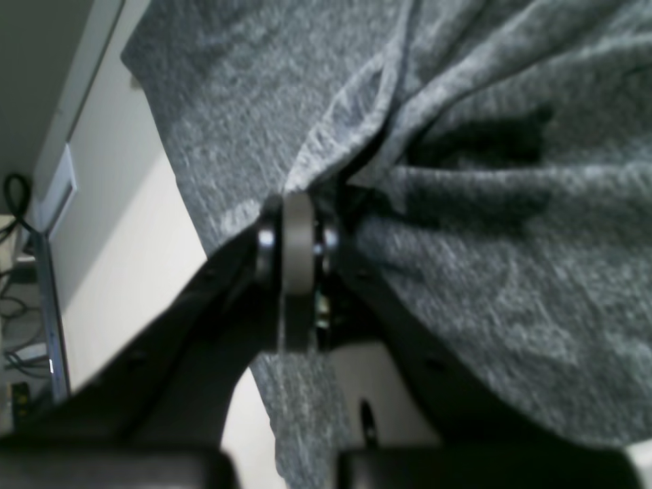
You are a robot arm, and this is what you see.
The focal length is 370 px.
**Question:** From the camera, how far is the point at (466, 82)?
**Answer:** Roughly 12.5 cm.

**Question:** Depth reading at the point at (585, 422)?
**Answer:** Roughly 11.6 cm.

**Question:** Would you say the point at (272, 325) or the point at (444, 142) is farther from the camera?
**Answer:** The point at (444, 142).

